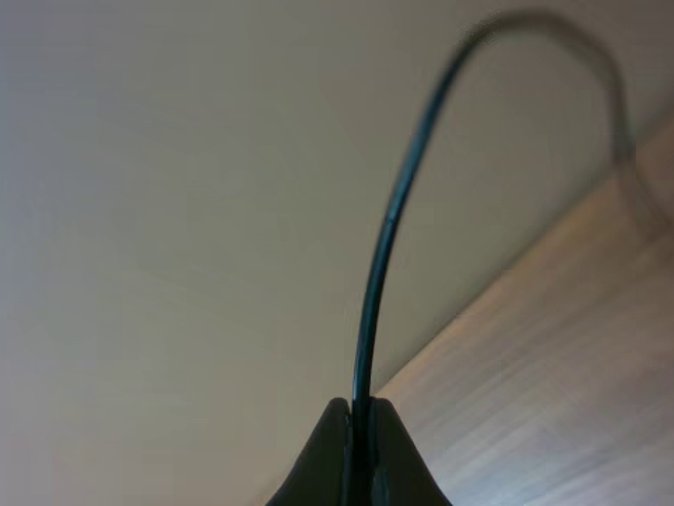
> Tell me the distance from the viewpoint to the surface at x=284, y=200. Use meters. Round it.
about 0.45 m
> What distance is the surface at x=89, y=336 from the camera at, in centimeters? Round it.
about 52 cm
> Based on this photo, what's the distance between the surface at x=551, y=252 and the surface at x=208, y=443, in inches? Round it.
about 23 in
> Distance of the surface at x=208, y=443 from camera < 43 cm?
no
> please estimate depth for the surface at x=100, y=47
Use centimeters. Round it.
about 33 cm
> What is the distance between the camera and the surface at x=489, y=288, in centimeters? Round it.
about 57 cm
